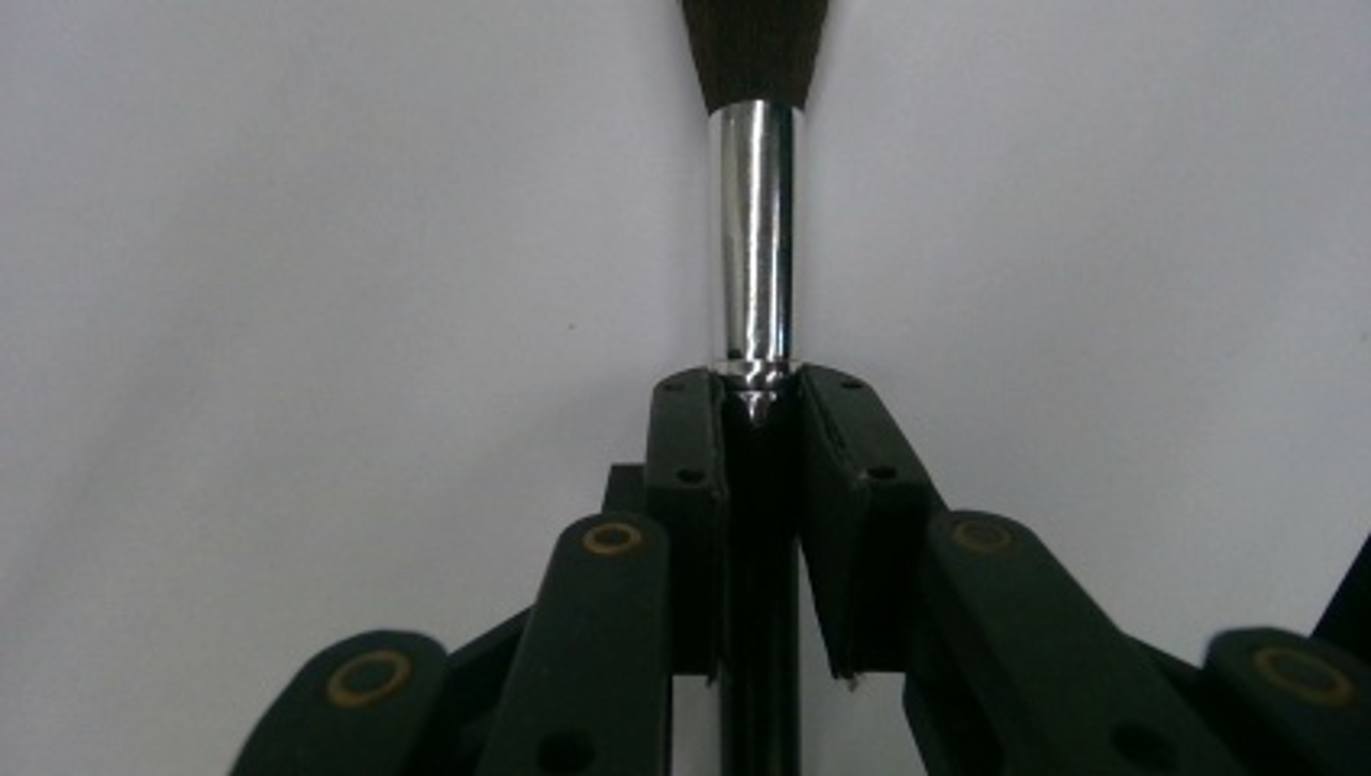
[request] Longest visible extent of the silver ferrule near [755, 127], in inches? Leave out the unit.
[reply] 1.3
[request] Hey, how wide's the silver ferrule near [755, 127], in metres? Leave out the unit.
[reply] 0.010
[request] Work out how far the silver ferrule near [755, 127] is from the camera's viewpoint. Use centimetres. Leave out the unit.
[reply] 8.7
